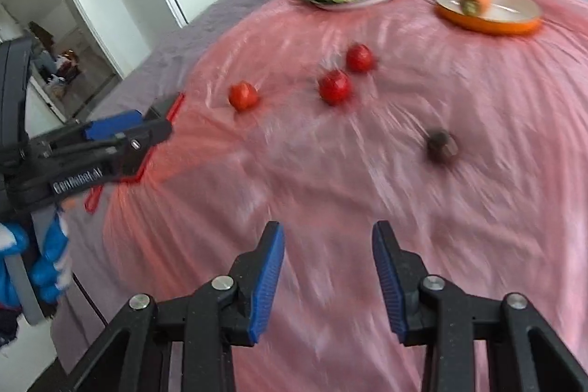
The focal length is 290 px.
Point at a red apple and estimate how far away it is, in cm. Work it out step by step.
Pixel: (334, 86)
Edge pixels: (327, 72), (342, 102)
Size in the image = sqrt((342 - 327)**2 + (102 - 72)**2) = 34 px
Real size ~ 3.4 cm
Depth = focal length * real size / size in the image = 290 * 3.4 / 34 = 29.0 cm
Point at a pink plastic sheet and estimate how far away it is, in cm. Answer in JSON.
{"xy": [551, 206], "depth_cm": 15.6}
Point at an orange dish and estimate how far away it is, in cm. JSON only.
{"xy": [512, 13], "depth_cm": 31.9}
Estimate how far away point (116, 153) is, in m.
0.140
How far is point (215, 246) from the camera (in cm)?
21.2
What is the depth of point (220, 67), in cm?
36.6
